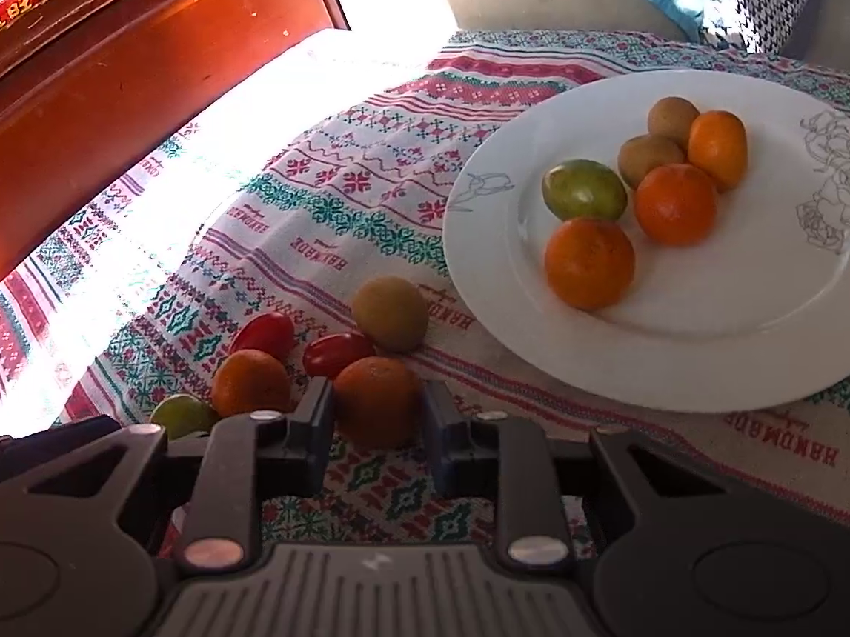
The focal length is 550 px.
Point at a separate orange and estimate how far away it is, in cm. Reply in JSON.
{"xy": [590, 260], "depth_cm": 17.1}
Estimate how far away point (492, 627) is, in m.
0.045
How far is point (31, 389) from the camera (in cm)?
26.6
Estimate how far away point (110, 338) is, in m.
0.272
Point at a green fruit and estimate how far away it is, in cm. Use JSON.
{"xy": [577, 189], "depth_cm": 20.1}
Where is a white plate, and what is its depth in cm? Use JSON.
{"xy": [804, 276], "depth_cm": 15.3}
